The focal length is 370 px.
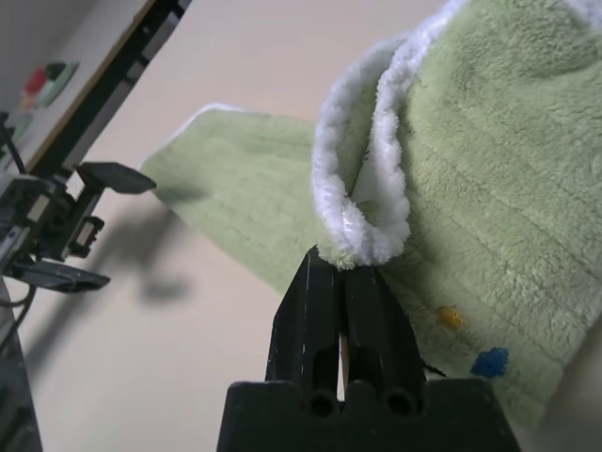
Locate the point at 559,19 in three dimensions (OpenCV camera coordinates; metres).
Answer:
(0.083, -0.065, 0.116)

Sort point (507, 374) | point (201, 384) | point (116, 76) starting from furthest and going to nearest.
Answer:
point (116, 76) > point (201, 384) > point (507, 374)

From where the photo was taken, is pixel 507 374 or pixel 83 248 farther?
pixel 83 248

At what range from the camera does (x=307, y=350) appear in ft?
0.260

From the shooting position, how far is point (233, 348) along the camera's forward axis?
23.3cm

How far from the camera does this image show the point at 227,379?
224mm

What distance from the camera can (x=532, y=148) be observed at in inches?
4.65

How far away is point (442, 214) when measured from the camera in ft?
0.399

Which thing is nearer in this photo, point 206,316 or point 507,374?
point 507,374

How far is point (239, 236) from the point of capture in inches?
10.79

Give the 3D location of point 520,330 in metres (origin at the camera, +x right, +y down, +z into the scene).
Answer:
(0.069, 0.031, 0.113)

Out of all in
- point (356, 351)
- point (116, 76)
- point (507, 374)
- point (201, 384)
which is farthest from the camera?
point (116, 76)

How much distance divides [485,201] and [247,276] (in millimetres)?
174

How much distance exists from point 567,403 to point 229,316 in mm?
185

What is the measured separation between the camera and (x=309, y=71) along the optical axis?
339mm

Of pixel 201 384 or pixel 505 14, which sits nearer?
pixel 505 14

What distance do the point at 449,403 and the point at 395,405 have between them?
0.033 feet

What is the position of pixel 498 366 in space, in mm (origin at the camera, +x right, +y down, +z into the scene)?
(62, 43, 114)

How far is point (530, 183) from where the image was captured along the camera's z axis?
0.385 feet

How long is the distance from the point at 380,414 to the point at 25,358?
0.484 meters

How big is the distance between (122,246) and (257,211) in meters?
0.209

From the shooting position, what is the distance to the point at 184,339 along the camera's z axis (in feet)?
0.874

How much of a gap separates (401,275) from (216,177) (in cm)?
23.2
